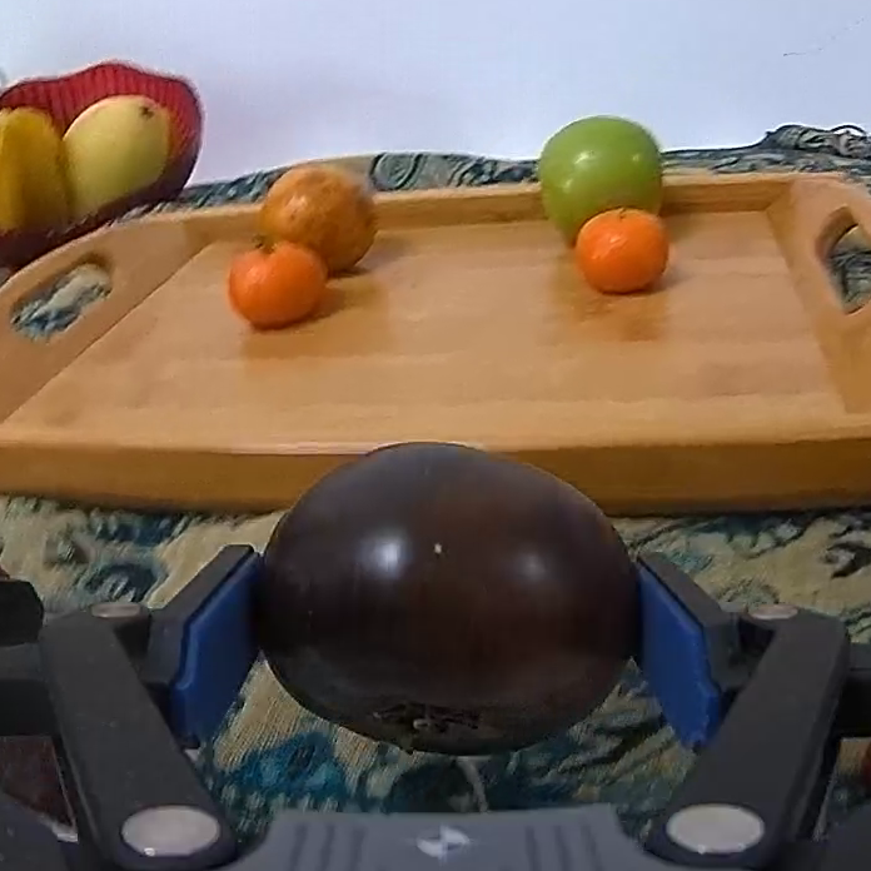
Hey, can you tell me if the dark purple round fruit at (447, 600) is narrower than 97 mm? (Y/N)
Y.
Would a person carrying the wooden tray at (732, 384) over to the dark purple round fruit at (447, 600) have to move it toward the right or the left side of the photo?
Left.
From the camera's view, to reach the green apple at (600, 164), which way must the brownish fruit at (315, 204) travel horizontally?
Right.
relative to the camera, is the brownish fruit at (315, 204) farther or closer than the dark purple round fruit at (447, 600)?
Farther.
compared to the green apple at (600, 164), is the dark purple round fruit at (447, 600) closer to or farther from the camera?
Closer.
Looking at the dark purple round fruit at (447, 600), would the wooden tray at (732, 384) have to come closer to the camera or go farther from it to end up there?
Closer.
